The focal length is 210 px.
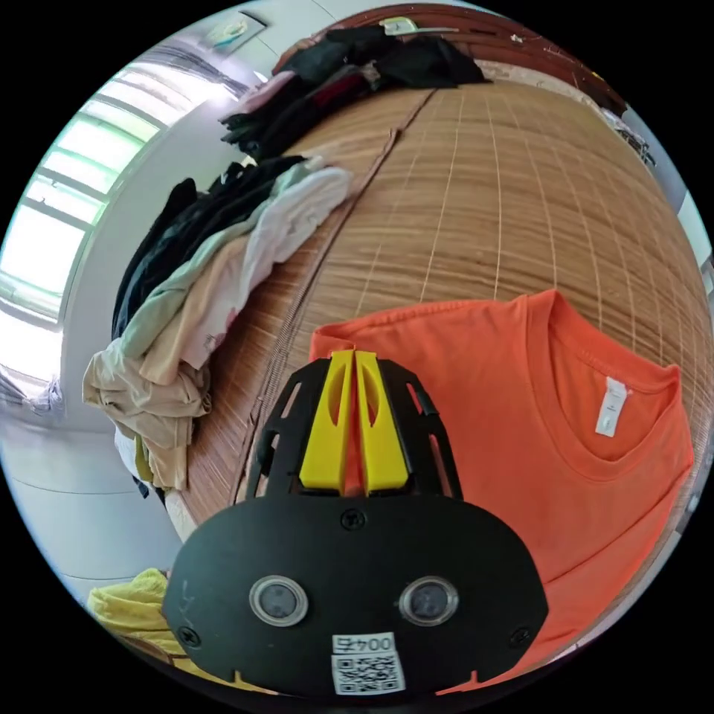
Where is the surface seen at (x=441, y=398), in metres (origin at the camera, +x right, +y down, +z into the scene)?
(0.073, 0.030, 0.168)

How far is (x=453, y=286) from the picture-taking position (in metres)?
0.184

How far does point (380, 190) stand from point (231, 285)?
10.39 inches

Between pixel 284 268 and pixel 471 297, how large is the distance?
262 mm

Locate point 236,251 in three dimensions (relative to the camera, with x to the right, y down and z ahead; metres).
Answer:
(-0.176, -0.164, 0.251)

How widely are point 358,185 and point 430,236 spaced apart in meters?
0.174

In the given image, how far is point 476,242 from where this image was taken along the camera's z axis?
0.591 ft

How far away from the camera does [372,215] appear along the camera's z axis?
243 mm

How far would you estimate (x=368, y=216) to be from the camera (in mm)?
246

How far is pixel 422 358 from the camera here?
0.594 feet

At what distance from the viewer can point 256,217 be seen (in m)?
0.248

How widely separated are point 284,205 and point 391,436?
33.1 cm

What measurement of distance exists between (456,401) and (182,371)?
39.7 centimetres

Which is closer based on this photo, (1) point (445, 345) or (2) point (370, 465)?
(2) point (370, 465)

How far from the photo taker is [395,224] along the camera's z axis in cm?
22.5

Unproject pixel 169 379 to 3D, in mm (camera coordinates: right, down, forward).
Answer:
(-295, 27, 250)

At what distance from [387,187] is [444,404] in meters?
0.310

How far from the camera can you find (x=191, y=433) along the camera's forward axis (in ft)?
1.085

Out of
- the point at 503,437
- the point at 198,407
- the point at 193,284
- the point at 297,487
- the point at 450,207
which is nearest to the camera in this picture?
the point at 297,487

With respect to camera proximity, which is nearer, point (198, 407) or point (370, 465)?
point (370, 465)

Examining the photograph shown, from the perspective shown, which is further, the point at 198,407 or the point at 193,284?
the point at 198,407

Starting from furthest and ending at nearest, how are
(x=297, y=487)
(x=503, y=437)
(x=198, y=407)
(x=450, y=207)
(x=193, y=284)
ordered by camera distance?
1. (x=198, y=407)
2. (x=193, y=284)
3. (x=450, y=207)
4. (x=503, y=437)
5. (x=297, y=487)

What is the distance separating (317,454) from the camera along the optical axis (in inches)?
2.63
